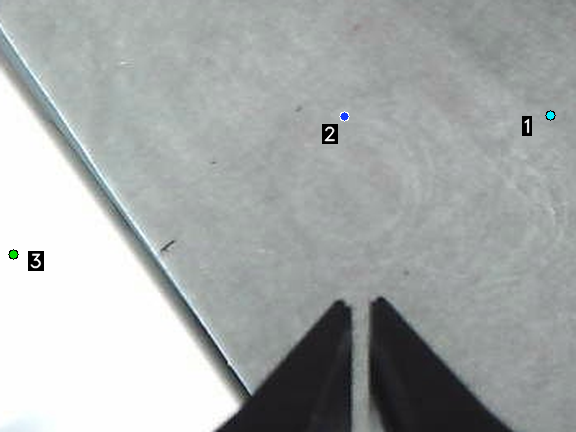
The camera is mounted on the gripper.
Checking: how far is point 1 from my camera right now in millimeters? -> The distance from the camera to point 1 is 313mm.
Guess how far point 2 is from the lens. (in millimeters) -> The distance from the camera to point 2 is 347mm.
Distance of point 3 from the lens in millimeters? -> From the viewpoint of this photo, point 3 is 393mm away.
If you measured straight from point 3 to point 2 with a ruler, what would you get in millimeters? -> The distance separating point 3 and point 2 is roughly 183mm.
